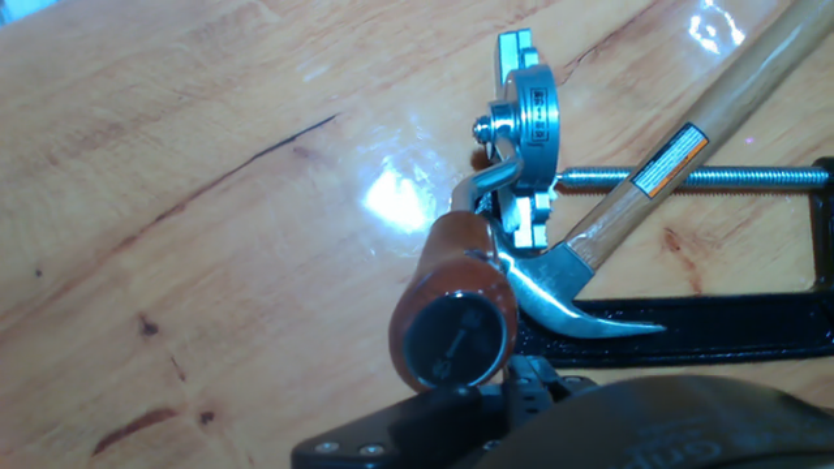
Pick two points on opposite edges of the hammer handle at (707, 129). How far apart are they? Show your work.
True span ≈ 3.2 cm
Endpoints: (688, 111), (723, 144)
Span in the image = √((723 - 688)² + (144 - 111)²) = 48 px
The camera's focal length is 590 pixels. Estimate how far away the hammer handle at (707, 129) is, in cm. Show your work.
Depth = focal length × true span / span in the image = 590 × 3.2 / 48 = 39.3 cm
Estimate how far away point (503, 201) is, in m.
0.391
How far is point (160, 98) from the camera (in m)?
0.425
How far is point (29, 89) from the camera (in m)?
0.425
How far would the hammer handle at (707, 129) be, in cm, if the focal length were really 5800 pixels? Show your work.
Depth = focal length × true span / span in the image = 5800 × 3.2 / 48 = 386.7 cm
